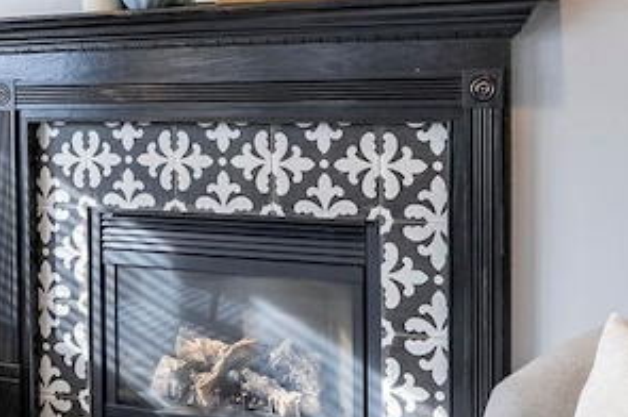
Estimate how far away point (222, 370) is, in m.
2.75
